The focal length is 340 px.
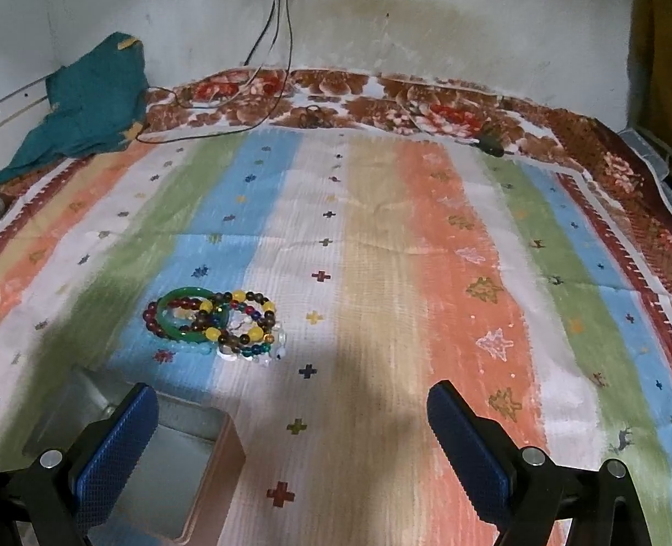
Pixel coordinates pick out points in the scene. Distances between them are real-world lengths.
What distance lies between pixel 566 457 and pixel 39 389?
0.51m

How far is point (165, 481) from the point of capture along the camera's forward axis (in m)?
0.19

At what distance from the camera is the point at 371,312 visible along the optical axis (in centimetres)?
33.4

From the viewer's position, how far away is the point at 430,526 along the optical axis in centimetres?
18.4

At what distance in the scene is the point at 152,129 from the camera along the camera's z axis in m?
0.74

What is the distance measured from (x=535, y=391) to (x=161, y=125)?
3.111 feet

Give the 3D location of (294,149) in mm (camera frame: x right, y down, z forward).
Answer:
(-75, -240, 621)

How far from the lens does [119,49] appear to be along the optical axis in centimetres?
76.2

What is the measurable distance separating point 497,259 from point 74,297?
1.755 feet

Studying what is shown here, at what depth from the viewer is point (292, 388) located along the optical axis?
26.8 centimetres

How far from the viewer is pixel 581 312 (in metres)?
0.35

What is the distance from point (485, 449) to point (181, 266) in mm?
380

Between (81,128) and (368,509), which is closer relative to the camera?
(368,509)

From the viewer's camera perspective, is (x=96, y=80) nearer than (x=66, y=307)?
No

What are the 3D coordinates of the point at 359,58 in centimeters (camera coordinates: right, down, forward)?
(8.6, -62.8, 84.7)

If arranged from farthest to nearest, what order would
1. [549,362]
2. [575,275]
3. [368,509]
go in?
[575,275] > [549,362] > [368,509]

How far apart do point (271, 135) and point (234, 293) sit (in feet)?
1.51

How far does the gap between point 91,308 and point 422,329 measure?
362 millimetres

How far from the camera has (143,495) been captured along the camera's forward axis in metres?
0.18

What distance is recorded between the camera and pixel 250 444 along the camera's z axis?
8.97 inches

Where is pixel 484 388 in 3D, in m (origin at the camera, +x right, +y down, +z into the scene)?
(0.139, 0.102, 0.276)

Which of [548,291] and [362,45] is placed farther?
[362,45]

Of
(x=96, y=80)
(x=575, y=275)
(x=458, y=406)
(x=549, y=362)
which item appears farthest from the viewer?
(x=96, y=80)
